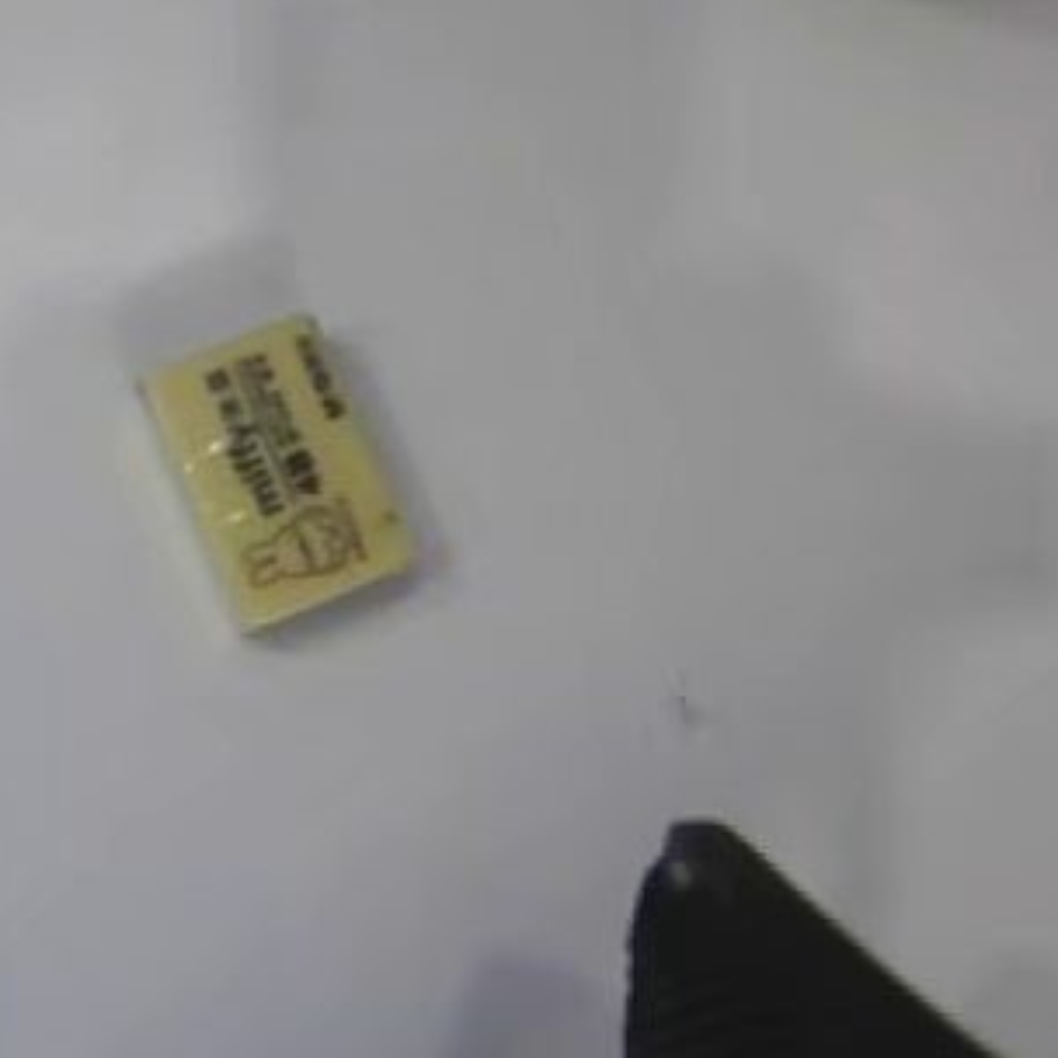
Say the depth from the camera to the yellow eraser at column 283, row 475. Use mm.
About 195 millimetres
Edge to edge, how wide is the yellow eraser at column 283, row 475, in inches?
About 0.9 inches
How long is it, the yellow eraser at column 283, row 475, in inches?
About 1.3 inches
